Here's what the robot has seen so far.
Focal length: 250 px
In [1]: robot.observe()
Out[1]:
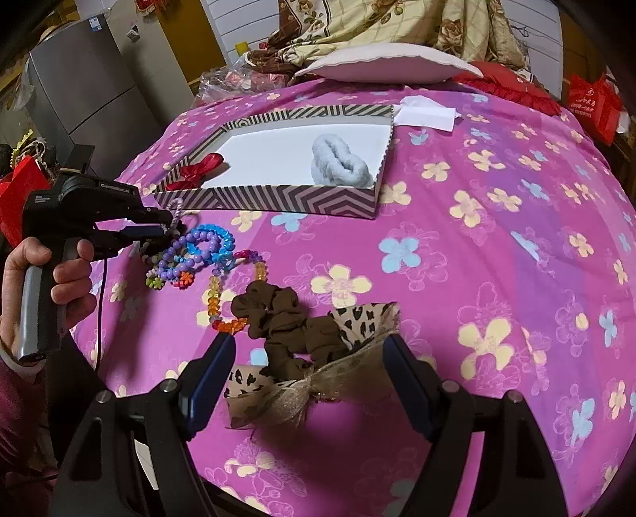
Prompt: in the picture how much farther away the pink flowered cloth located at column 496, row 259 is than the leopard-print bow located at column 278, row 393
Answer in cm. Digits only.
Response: 3.2

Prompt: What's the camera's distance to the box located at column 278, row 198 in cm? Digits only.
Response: 23.5

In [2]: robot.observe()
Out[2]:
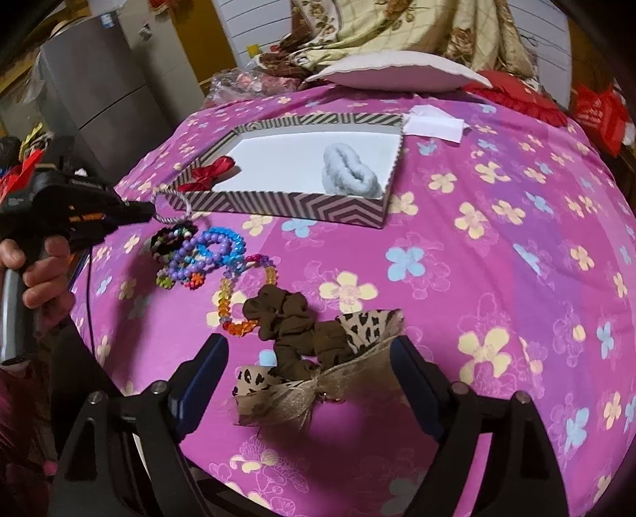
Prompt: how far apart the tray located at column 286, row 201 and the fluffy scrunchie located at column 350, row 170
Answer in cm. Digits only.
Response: 7.2

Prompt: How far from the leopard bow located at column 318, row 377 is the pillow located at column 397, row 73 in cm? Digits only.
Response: 59.7

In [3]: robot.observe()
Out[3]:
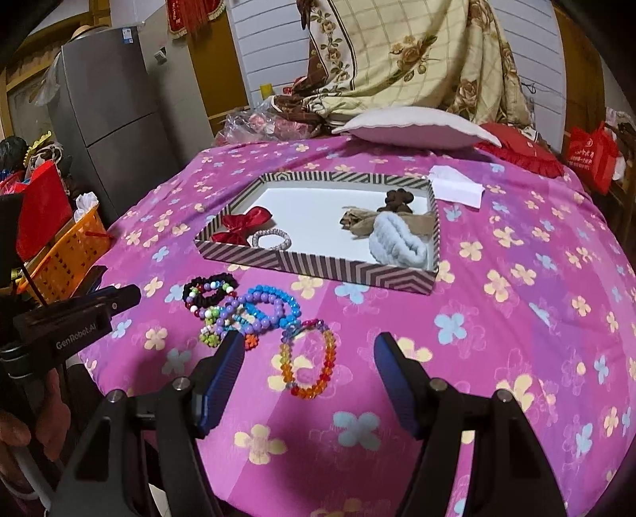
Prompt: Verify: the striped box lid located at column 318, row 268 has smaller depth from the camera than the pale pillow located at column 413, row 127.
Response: yes

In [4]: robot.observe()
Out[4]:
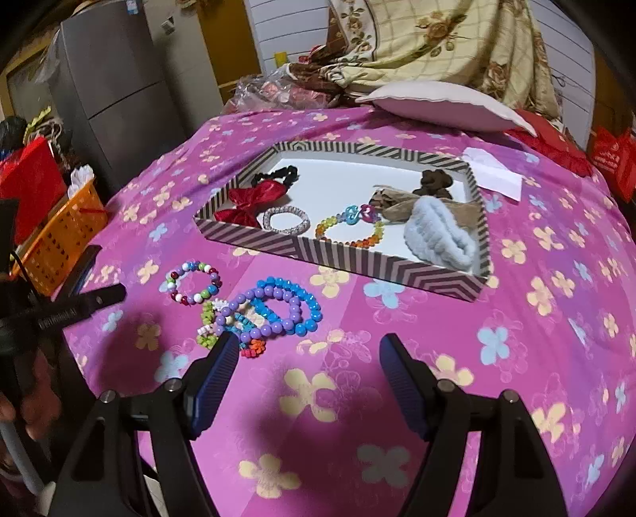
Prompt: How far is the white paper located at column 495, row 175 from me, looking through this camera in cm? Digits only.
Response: 28.2

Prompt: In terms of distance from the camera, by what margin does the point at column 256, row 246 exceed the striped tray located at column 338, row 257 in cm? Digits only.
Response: 4.7

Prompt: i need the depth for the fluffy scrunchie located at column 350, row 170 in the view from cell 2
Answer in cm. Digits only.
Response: 22.6

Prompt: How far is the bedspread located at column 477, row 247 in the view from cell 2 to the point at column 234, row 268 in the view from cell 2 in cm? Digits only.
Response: 23.4

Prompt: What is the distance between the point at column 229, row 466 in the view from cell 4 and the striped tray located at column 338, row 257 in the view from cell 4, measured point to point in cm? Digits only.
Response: 20.3

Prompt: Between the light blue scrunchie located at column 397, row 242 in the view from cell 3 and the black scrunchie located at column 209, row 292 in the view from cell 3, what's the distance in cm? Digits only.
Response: 24.2

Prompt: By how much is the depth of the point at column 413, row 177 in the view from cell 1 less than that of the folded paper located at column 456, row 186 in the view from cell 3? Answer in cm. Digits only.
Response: 12.8

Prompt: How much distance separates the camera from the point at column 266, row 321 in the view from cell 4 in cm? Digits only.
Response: 21.4

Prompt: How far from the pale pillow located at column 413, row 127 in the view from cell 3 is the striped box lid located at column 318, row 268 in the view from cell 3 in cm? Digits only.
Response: 45.4

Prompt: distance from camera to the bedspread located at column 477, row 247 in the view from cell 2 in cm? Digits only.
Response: 18.5

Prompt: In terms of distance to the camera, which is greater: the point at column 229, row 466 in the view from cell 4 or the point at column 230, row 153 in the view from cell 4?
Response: point at column 230, row 153 in the view from cell 4

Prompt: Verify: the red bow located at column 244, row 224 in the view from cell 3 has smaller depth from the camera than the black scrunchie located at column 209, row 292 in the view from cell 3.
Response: no

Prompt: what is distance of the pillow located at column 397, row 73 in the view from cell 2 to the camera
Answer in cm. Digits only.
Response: 38.2

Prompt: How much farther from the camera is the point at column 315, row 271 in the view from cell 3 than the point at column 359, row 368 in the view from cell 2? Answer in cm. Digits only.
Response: 15.7

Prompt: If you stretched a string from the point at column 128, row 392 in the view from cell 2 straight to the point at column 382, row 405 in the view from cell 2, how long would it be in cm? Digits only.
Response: 24.6

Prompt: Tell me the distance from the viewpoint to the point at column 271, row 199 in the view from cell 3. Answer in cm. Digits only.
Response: 45.5

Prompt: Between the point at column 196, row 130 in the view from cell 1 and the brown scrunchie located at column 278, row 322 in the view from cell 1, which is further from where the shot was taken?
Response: point at column 196, row 130 in the view from cell 1

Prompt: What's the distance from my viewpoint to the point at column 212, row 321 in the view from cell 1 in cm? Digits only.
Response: 19.2

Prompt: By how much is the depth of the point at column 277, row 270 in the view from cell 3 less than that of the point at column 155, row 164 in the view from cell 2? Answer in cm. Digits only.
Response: 26.5

